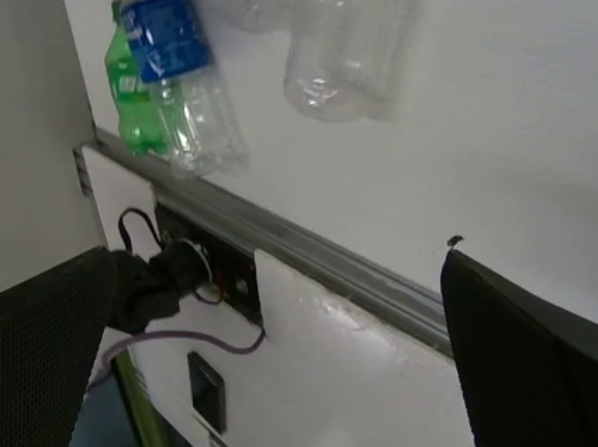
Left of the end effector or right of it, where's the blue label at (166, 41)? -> Left
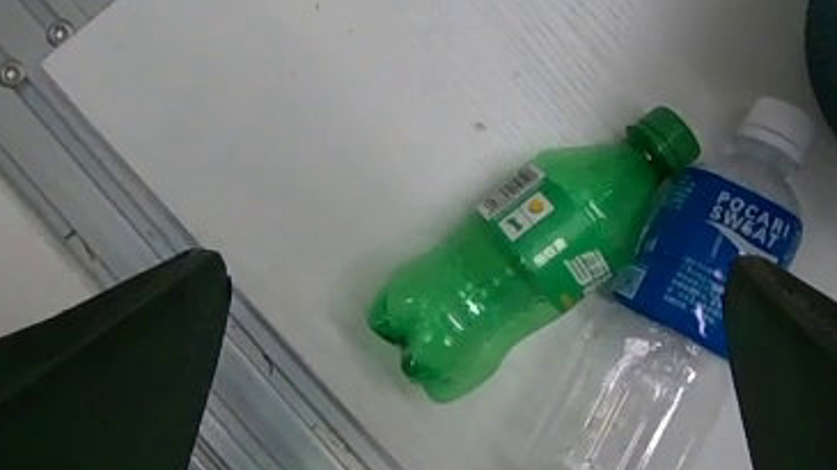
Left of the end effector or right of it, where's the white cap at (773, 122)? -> Right
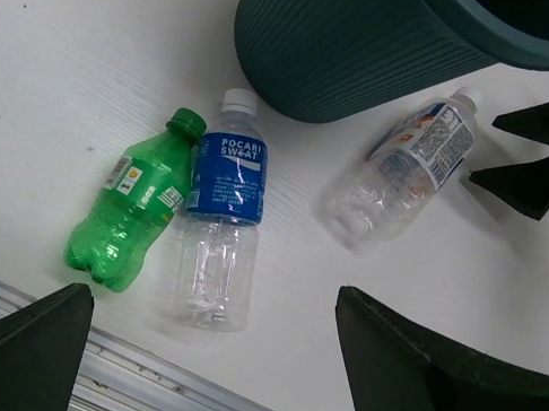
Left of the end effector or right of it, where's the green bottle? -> Left
